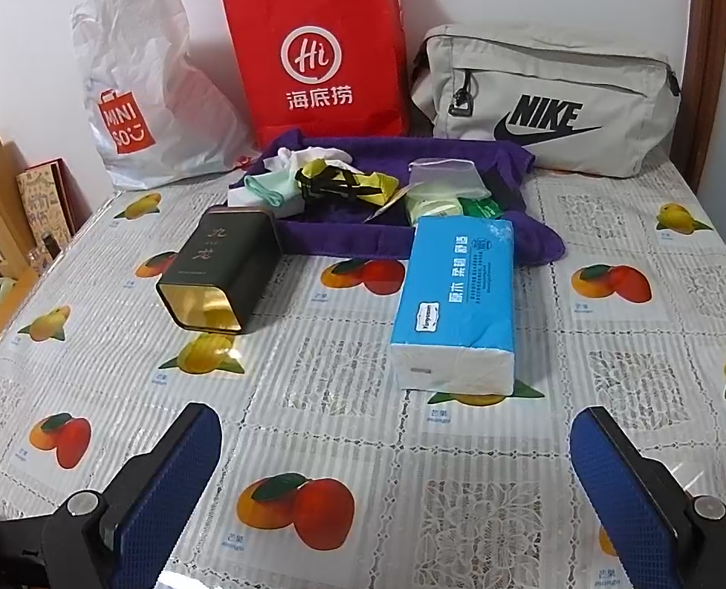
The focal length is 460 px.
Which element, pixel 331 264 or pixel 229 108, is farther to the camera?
pixel 229 108

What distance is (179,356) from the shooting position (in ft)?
1.347

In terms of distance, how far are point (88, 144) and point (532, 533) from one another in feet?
3.387

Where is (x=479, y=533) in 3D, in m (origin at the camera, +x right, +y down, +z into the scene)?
(0.072, 0.154, 0.259)

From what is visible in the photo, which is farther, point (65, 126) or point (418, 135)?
point (65, 126)

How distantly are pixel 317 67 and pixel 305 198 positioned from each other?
0.209 meters

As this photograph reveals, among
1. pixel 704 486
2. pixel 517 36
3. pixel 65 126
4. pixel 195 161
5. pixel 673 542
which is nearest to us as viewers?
pixel 673 542

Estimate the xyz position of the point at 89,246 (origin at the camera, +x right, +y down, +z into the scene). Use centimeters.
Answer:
(-40.4, -6.7, 58.5)

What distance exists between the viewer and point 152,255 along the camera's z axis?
540 millimetres

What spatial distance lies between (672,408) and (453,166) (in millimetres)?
372

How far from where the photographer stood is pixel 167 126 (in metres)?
0.574

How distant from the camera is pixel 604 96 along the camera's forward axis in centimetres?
49.1

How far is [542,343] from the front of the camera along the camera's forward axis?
1.201ft

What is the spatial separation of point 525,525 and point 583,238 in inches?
12.69

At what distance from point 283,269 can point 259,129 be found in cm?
30.1

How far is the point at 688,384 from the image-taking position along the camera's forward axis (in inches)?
11.99

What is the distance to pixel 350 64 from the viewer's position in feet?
1.861

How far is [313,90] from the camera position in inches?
23.67

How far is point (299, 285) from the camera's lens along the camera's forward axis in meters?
0.460

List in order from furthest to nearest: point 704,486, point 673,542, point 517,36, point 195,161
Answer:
point 195,161 > point 517,36 > point 704,486 > point 673,542

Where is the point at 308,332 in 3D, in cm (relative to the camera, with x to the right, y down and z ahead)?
(-5.0, 3.4, 41.4)

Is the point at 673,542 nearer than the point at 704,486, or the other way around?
the point at 673,542

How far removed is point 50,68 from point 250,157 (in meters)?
0.549
